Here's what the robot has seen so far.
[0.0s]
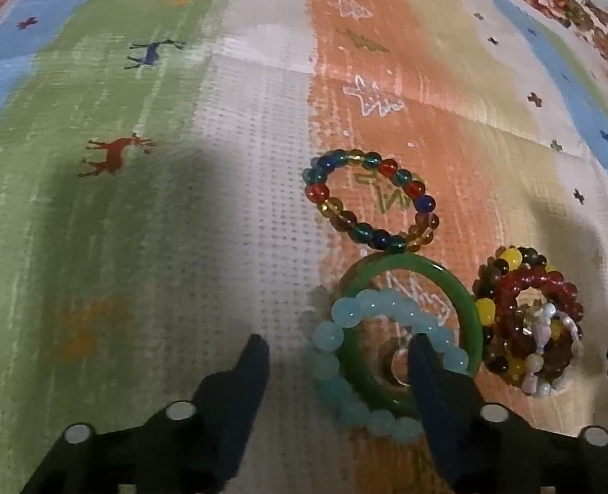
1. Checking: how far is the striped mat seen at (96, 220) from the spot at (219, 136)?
Measured in 3D, the distance from the striped mat seen at (96, 220) to the spot at (219, 136) is 7.1 cm.
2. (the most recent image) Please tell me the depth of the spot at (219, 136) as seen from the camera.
Along the camera's viewing axis, the spot at (219, 136) is 16.9 cm out.
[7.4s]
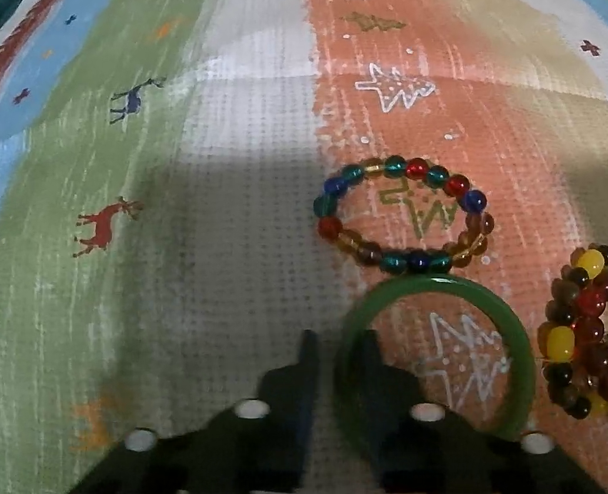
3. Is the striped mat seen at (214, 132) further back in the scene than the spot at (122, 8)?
No
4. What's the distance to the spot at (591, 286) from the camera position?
The camera is separated from the spot at (591, 286) by 11.7 cm.
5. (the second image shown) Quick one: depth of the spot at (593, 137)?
The camera is separated from the spot at (593, 137) by 15.7 cm.
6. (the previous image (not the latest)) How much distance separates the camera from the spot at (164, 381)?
The camera sees the spot at (164, 381) at a depth of 11.6 cm.
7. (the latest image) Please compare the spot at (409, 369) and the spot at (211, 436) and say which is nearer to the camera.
Looking at the spot at (409, 369) and the spot at (211, 436), the camera sits closer to the spot at (211, 436).
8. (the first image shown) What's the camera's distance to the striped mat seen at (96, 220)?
Looking through the camera, the striped mat seen at (96, 220) is about 13.5 cm away.
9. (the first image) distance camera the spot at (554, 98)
The spot at (554, 98) sits 31.5 cm from the camera.
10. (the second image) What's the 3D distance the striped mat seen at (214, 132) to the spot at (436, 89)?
The estimated distance from the spot at (436, 89) to the striped mat seen at (214, 132) is 11.6 cm.
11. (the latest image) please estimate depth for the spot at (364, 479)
The range from the camera to the spot at (364, 479) is 9.8 cm.
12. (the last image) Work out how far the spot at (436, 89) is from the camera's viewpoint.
From the look of it, the spot at (436, 89) is 17.1 cm from the camera.
